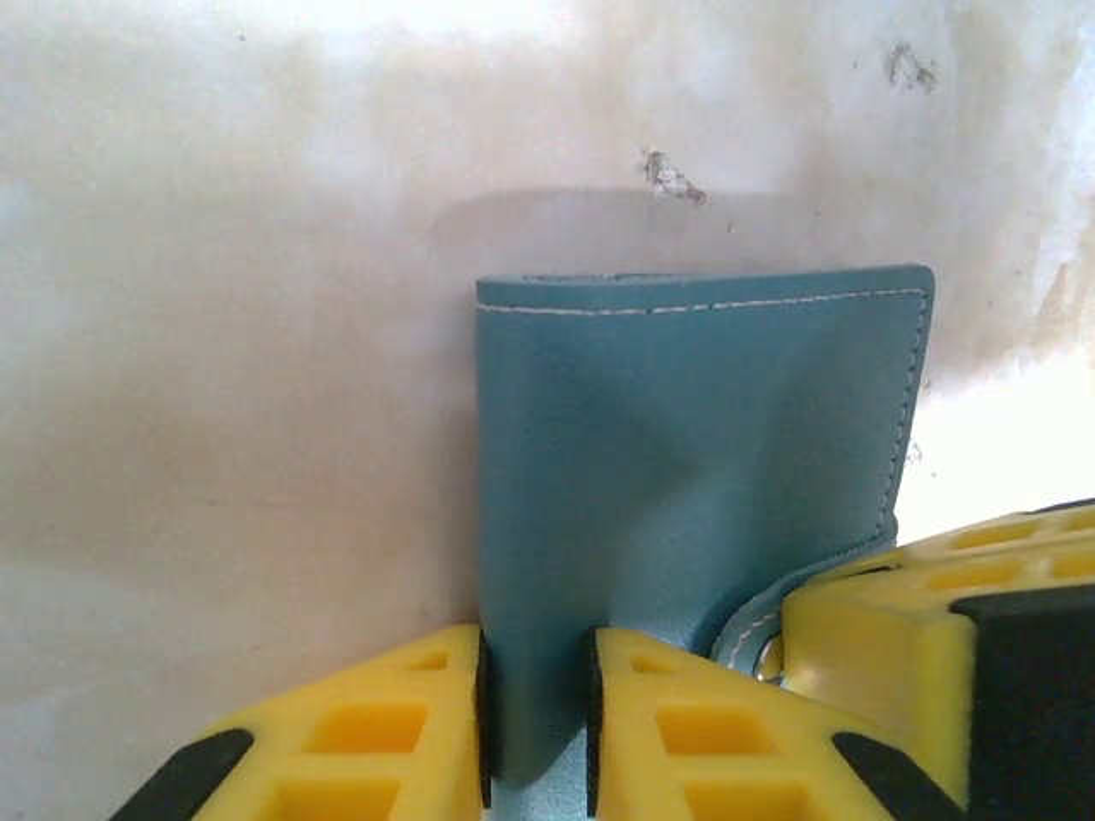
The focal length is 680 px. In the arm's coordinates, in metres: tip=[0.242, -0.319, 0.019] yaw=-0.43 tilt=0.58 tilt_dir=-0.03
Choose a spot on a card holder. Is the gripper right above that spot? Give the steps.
Card holder: pixel (685, 496)
Spot straight below the gripper: (542, 661)
Gap right in the image ≈ 0.015 m
Gap up in the image ≈ 0.025 m
Image right, in the arm's axes = (cos(yaw), sin(yaw)) = (cos(-0.43), sin(-0.43)) = (0.909, -0.417)
Image up, in the arm's axes = (-sin(yaw), cos(yaw)) = (0.417, 0.909)
Move = gap right × image right + gap up × image up = 0.015 × (0.909, -0.417) + 0.025 × (0.417, 0.909) = (0.024, 0.016) m
Target = tip + move = (0.242, -0.319) + (0.024, 0.016) = (0.266, -0.303) m
Distance to move = √(0.024² + 0.016²) = 0.029 m
Lined up (within 0.02 m)? 0.029 ≥ 0.02, so no
